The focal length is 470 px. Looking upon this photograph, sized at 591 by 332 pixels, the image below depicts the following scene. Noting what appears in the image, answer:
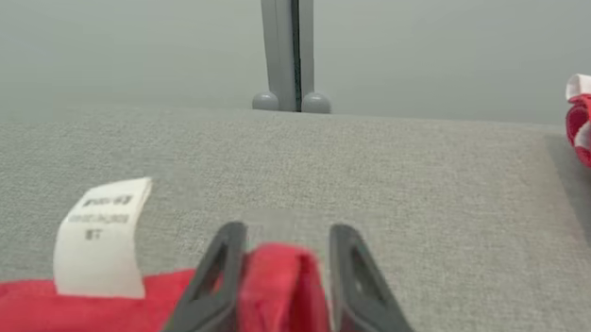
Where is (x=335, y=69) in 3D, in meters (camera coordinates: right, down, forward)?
(0.053, -0.132, 0.642)

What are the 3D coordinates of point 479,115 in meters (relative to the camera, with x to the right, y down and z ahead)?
(0.247, -0.069, 0.634)

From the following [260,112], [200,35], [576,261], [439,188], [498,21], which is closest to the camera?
[576,261]

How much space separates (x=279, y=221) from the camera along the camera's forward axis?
23.9 cm

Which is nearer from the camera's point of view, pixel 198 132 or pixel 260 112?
pixel 198 132

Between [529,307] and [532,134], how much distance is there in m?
0.180

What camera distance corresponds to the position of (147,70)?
0.692m

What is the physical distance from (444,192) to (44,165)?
251 mm

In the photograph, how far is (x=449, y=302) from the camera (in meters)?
0.191

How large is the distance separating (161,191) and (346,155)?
0.119 meters

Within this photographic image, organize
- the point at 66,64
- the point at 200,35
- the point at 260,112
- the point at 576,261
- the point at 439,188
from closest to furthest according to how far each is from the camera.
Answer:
the point at 576,261 → the point at 439,188 → the point at 260,112 → the point at 200,35 → the point at 66,64

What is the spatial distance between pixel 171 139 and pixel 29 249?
12.9 cm

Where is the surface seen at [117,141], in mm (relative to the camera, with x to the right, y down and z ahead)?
(-127, -18, 328)

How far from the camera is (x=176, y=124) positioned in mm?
359

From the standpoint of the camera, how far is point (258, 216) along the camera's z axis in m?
0.244

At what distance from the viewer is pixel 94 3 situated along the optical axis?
653mm

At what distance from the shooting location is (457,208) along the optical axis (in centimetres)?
24.8

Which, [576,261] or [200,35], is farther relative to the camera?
[200,35]

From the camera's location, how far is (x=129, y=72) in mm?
700

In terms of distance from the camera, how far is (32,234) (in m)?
0.234

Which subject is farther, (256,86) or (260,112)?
(256,86)

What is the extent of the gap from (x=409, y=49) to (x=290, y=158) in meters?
0.371

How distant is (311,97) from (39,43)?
42.1cm
